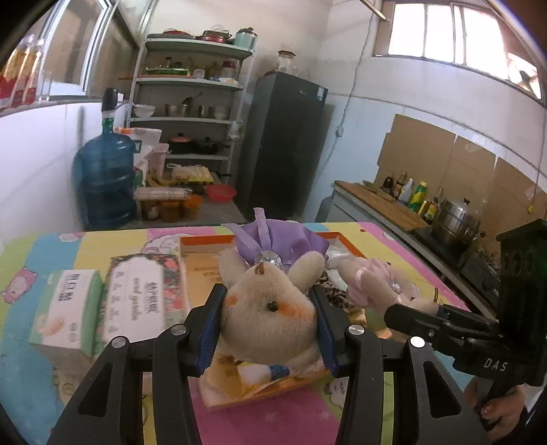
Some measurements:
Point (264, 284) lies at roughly 97 mm from the camera.
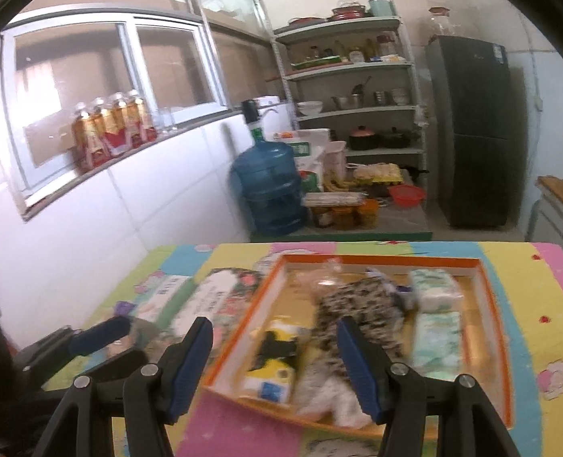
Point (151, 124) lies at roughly 629 mm from the camera.
